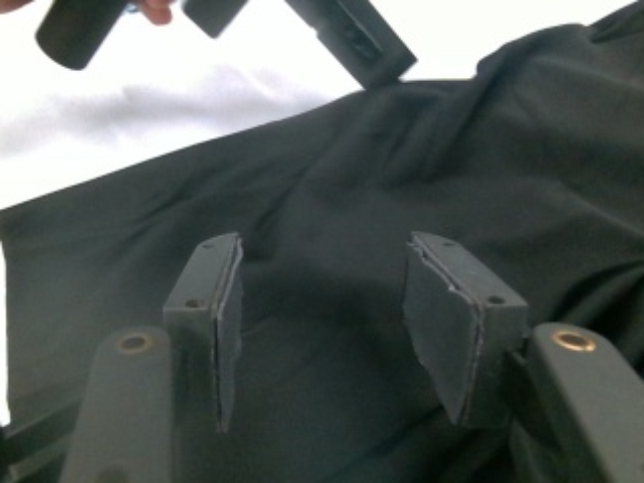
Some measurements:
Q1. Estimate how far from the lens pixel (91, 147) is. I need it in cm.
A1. 19.8cm

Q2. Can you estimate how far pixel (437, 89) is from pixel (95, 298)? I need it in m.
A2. 0.170m

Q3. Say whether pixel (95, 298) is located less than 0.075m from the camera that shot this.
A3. no

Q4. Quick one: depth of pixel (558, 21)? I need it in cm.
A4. 24.1cm

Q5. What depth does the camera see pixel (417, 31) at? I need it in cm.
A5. 24.3cm

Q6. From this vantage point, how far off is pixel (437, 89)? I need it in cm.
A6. 20.4cm

